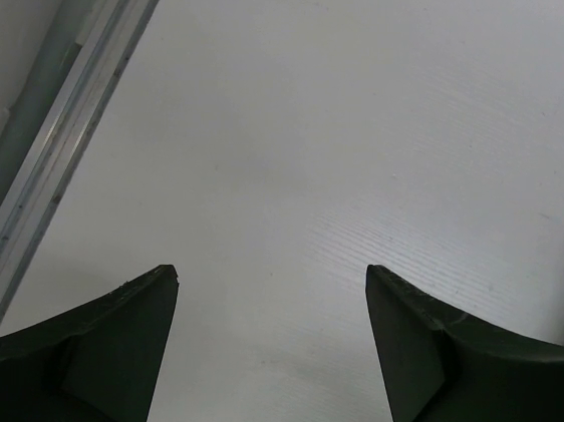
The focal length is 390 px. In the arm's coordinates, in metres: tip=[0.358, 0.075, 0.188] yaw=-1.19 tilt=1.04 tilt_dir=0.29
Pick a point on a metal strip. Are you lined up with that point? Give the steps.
Metal strip: at (7, 249)
Where the gripper would land if lowered vertically: (247, 280)
Gap right in the image ~ -0.190 m
Gap up in the image ~ 0.026 m
Image right, in the arm's axes = (cos(yaw), sin(yaw)) = (cos(-1.19), sin(-1.19)) = (0.372, -0.928)
Image up, in the arm's axes = (-sin(yaw), cos(yaw)) = (0.928, 0.372)
Move = gap right * image right + gap up * image up = -0.190 * (0.372, -0.928) + 0.026 * (0.928, 0.372) = (-0.047, 0.186) m
New position = tip + move = (0.358, 0.075) + (-0.047, 0.186) = (0.311, 0.261) m
Distance to move = sqrt((-0.047)**2 + 0.186**2) = 0.192 m
Lined up (within 0.02 m)? 0.192 >= 0.02, so no
